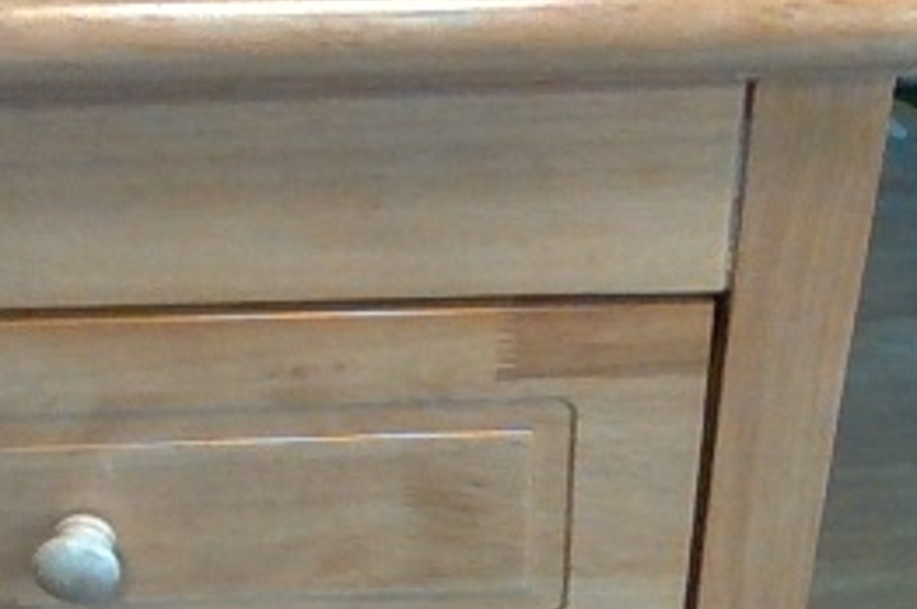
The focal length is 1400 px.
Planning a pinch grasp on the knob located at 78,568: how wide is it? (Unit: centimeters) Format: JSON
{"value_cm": 2.5}
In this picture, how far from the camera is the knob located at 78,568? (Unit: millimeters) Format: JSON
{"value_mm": 405}
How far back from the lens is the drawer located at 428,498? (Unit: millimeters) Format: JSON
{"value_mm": 421}
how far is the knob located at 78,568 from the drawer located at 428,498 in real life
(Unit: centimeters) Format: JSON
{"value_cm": 10.5}
